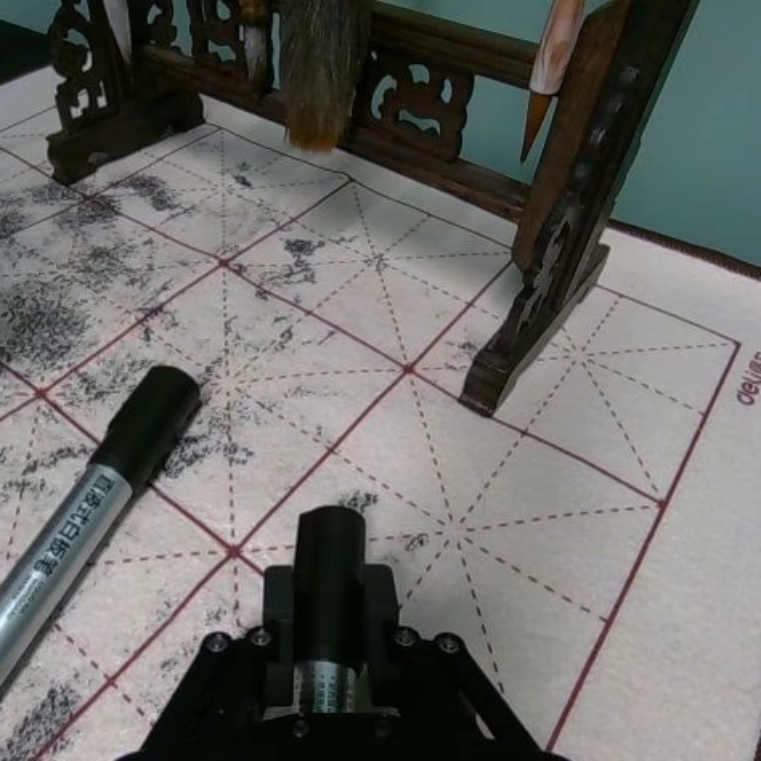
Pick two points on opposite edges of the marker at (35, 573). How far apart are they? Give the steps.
True size ≈ 1.6 cm
Edge pixels: (18, 562), (64, 594)
Size in pixels = √((64 - 18)² + (594 - 562)²) = 56 px
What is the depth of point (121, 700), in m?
0.166
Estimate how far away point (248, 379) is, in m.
0.241
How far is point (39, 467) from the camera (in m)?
0.214
